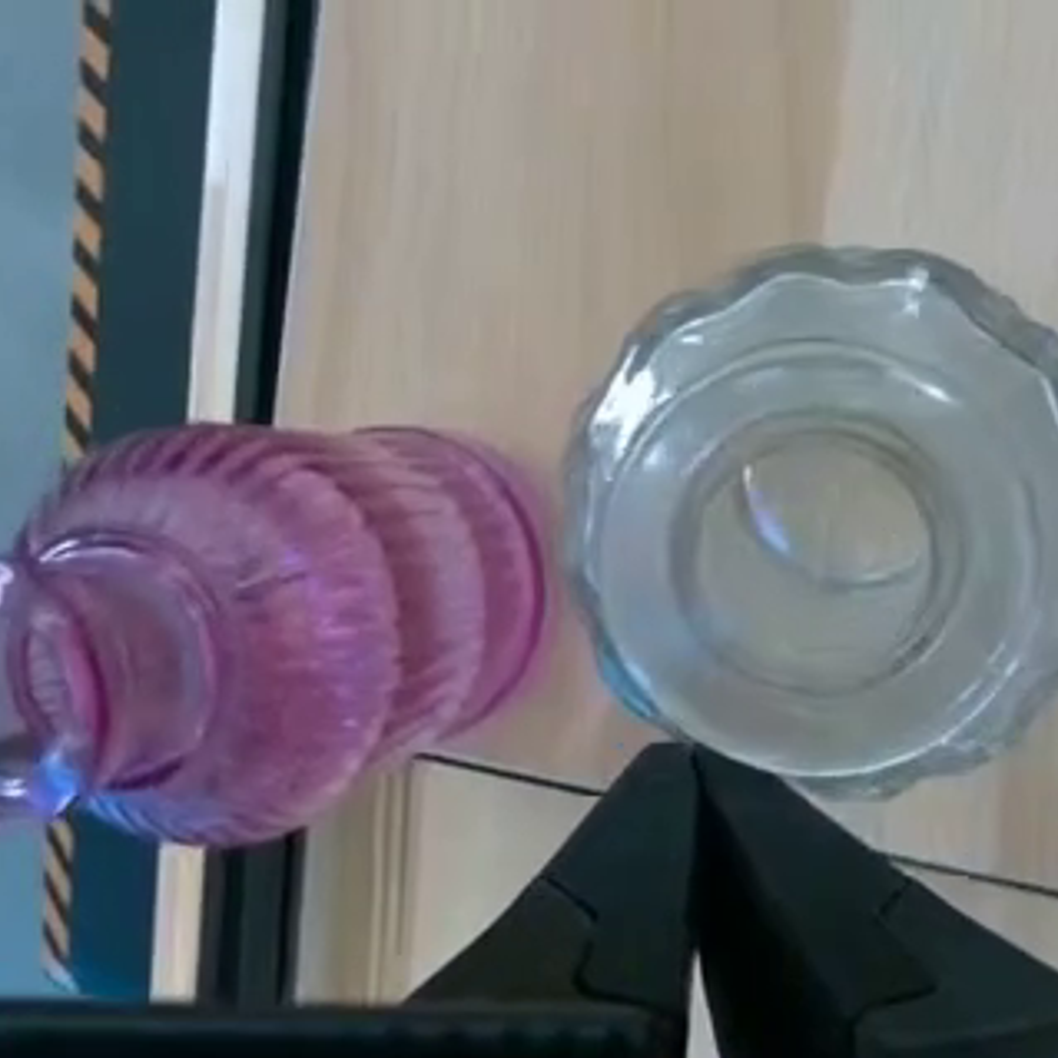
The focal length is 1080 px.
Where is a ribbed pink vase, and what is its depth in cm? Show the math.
Location: (253, 615)
Opposite edges: (201, 840), (209, 426)
Size in pixels = sqrt((209 - 201)**2 + (840 - 426)**2) = 414 px
Physical size ~ 5.5 cm
Depth = focal length * physical size / size in pixels = 1080 * 5.5 / 414 = 14.3 cm
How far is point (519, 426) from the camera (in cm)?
22.4
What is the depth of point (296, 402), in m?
0.23
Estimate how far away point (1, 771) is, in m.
0.12
